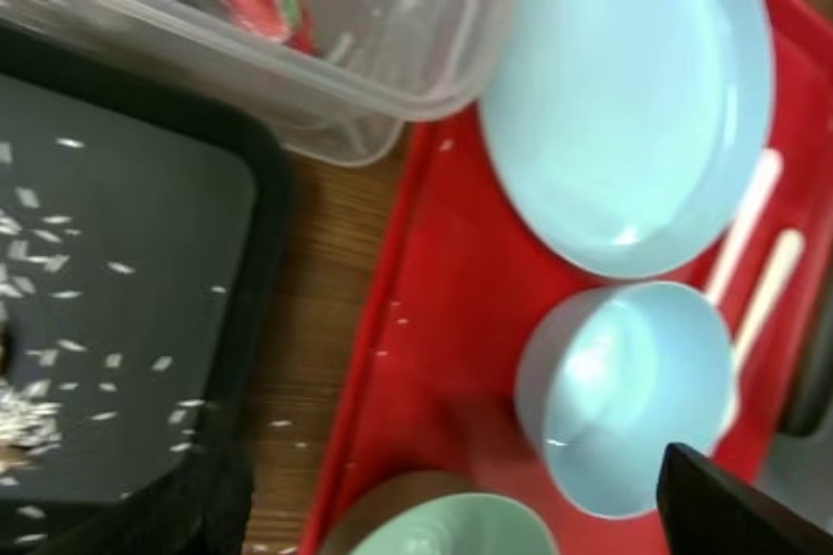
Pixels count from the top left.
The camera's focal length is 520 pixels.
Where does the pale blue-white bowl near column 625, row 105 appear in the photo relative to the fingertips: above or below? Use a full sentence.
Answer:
The pale blue-white bowl near column 625, row 105 appears above the fingertips in the photo.
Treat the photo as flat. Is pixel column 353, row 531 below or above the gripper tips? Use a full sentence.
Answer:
In the photo, pixel column 353, row 531 is below the gripper tips.
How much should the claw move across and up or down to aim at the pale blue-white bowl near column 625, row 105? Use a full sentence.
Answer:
To line the gripper up with the pale blue-white bowl near column 625, row 105, it should move 9.0 centimetres to the right and 3.9 centimetres up.
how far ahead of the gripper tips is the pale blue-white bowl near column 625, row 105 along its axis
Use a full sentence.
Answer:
For the fingertips to be even with the pale blue-white bowl near column 625, row 105, the arm must advance 21.6 centimetres.
